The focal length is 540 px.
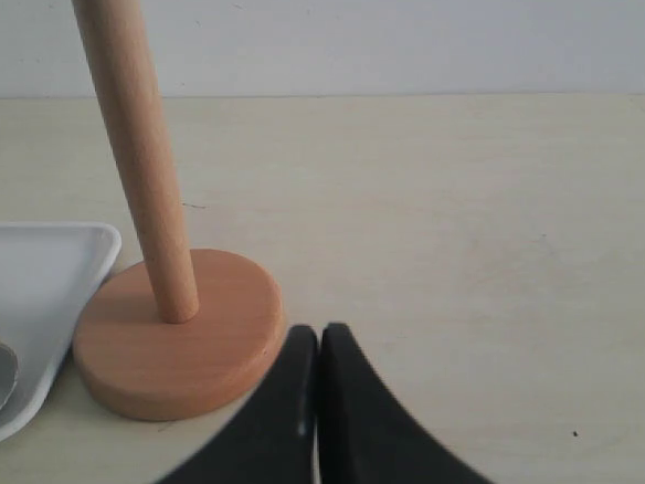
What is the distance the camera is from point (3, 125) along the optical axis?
604 mm

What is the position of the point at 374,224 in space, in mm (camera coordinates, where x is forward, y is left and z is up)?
(440, -43, 14)

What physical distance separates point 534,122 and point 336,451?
0.579 metres

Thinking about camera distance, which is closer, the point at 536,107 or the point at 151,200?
the point at 151,200

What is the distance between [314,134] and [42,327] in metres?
0.325

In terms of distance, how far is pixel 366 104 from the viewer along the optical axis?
0.635 m

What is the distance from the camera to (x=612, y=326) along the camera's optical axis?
34.9 cm

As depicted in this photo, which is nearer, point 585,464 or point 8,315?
point 585,464

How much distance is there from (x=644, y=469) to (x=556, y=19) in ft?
1.612

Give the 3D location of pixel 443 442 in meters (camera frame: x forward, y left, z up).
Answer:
(0.287, -0.062, -0.103)

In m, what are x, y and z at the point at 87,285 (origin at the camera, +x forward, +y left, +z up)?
(0.382, 0.163, -0.030)

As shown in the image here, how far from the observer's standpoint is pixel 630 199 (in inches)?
18.29

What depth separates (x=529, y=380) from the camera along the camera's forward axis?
31.7cm

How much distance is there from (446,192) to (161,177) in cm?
28.8

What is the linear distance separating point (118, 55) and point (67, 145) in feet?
1.293

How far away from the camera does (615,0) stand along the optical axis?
58.2 centimetres

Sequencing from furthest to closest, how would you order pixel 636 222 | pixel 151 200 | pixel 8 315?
pixel 636 222 > pixel 8 315 > pixel 151 200

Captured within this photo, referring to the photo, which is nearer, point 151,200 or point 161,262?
point 151,200

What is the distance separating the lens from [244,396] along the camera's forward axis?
0.308 metres

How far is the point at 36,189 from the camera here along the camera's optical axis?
494 mm

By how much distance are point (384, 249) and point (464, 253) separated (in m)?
0.059

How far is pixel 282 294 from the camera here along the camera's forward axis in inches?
14.85

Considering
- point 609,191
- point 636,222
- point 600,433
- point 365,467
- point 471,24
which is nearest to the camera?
point 365,467
